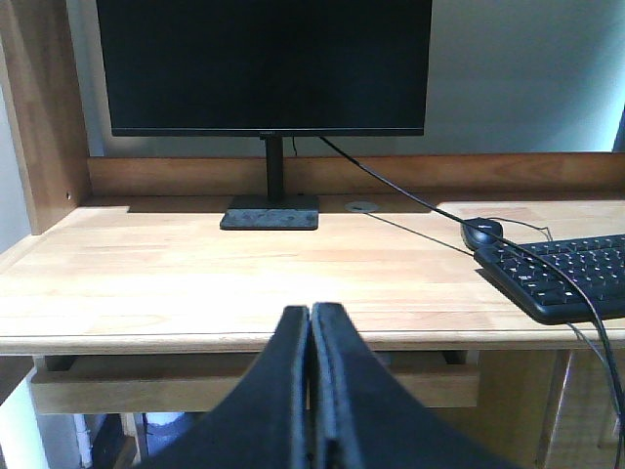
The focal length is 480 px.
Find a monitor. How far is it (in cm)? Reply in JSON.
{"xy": [264, 68], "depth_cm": 79.6}
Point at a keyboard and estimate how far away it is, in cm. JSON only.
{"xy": [546, 292], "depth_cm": 57.3}
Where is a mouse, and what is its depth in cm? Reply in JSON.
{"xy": [482, 232], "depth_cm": 71.0}
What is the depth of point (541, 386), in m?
0.625
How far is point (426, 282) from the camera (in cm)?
65.3
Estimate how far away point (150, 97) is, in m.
0.808
